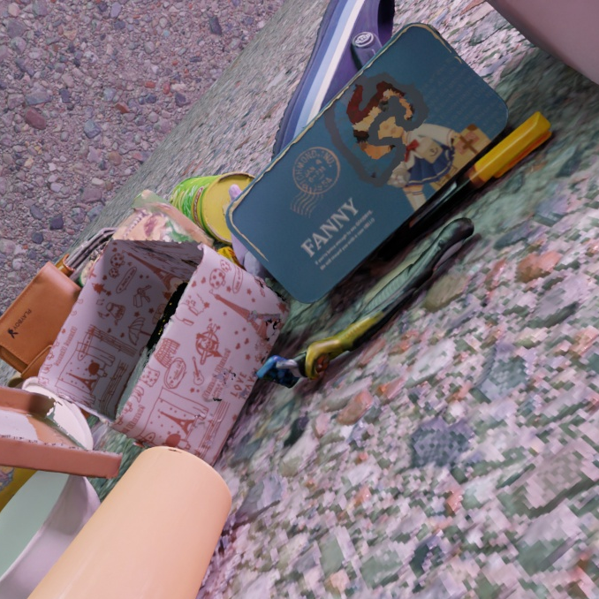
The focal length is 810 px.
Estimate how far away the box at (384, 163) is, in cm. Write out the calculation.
Edge pixels: (265, 269), (468, 65)
Physical size ≈ 18.1 cm
Size in pixels = √((468 − 265)² + (269 − 65)²) = 288 px
Depth = focal length × physical size / size in pixels = 810 × 18.1 / 288 = 50.9 cm
